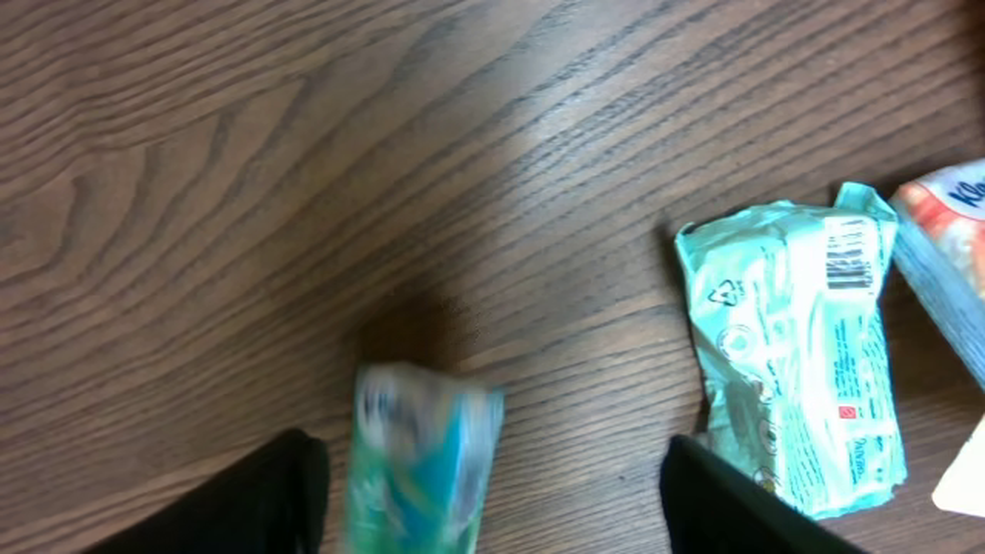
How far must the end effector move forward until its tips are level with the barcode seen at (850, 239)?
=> 8.5 cm.
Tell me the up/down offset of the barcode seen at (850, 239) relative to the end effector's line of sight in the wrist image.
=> Up by 1.1 cm.
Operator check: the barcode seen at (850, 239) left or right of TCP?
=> Right.
